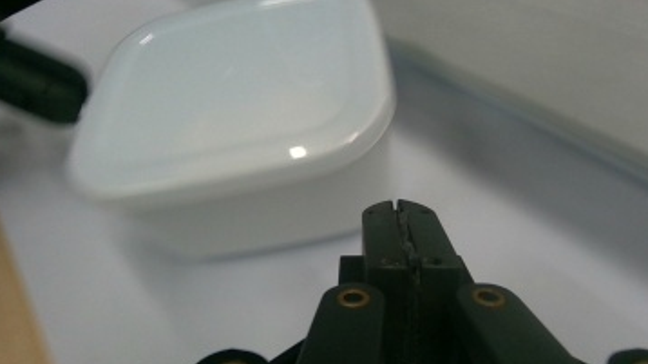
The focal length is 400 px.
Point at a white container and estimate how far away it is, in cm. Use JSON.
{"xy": [230, 151], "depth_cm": 13.6}
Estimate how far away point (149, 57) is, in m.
0.177
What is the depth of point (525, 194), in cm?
18.1
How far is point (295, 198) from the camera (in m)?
0.150
